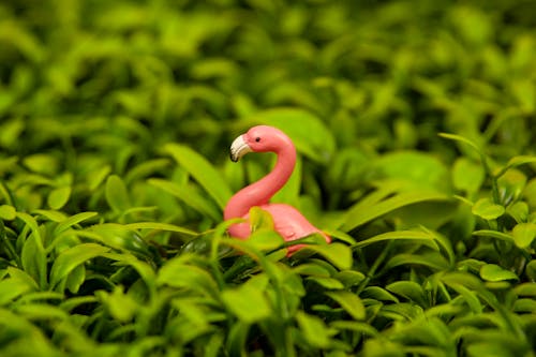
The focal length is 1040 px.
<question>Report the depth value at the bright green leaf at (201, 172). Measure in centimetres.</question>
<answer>30.7</answer>
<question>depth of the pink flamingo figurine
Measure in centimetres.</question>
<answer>28.1</answer>
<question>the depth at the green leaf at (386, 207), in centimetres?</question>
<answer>28.6</answer>
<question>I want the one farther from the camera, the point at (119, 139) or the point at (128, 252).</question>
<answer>point at (119, 139)</answer>
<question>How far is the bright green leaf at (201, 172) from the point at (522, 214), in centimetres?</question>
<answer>9.3</answer>
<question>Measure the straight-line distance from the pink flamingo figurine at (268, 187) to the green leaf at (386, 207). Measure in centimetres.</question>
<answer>3.3</answer>
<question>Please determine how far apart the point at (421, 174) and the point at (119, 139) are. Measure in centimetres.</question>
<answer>10.1</answer>
